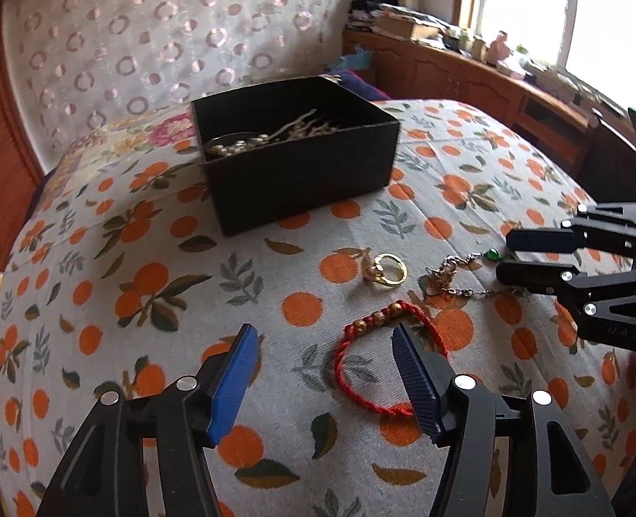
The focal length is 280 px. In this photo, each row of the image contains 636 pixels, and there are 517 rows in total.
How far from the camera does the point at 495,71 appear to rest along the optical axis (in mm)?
921

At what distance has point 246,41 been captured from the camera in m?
1.46

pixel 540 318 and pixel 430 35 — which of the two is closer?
pixel 540 318

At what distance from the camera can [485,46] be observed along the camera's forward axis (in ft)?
3.34

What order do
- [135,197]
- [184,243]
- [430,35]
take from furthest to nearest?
1. [430,35]
2. [135,197]
3. [184,243]

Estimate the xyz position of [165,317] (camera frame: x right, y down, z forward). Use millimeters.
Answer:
(-86, 33, 139)

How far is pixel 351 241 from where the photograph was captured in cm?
17.3

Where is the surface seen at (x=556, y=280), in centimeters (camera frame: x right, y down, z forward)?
(13.5, 1.3, 11.6)

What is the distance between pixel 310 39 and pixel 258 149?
214.1cm

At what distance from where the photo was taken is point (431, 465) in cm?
9.2

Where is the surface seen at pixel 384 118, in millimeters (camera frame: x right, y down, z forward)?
(46, -97, 173)

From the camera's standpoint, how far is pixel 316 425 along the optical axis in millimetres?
108

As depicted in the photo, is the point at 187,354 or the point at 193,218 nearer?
the point at 187,354

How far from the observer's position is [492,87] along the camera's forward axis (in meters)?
0.94

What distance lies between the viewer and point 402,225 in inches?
7.22

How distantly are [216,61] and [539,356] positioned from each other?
7.024 ft

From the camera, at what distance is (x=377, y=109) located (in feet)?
0.58

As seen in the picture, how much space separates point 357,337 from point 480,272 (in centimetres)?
9.3

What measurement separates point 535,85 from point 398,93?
89.3 centimetres

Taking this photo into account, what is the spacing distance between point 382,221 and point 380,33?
6.477 ft

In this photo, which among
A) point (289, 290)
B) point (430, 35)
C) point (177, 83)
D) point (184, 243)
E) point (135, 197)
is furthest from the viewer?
point (177, 83)

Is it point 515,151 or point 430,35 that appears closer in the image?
point 515,151

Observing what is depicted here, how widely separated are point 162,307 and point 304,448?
0.355ft
